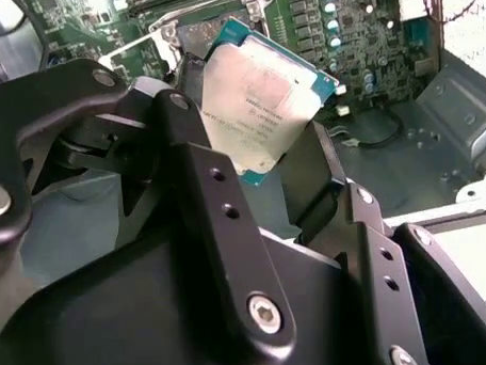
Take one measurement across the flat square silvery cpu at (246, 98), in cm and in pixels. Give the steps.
Physical size ≈ 4.2 cm
Opposite edges: (202, 70), (300, 133)
Size in the image = √((300 − 202)² + (133 − 70)²) = 117 px
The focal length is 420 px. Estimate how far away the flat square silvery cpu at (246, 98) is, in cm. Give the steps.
Distance from the camera = focal length × physical size ÷ size in the image = 420 × 4.2 ÷ 117 = 15.1 cm
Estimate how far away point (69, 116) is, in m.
0.094
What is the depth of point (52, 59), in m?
0.356
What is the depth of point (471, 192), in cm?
23.7
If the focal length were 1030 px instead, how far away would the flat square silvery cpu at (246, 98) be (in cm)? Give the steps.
Distance from the camera = focal length × physical size ÷ size in the image = 1030 × 4.2 ÷ 117 = 37.0 cm
